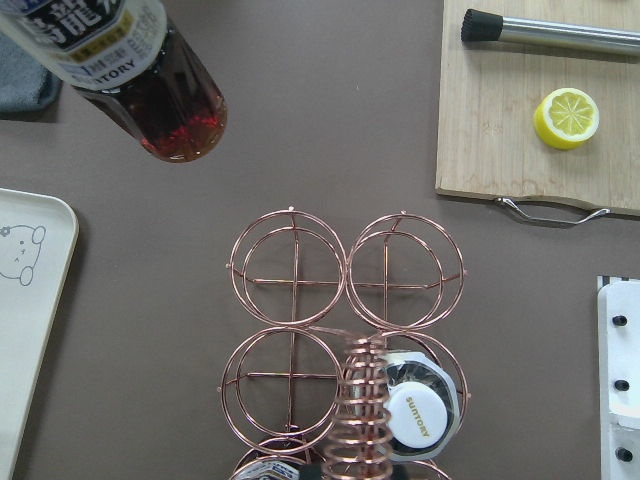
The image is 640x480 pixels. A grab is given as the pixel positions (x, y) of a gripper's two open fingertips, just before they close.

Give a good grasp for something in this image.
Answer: [[534, 95], [591, 149]]

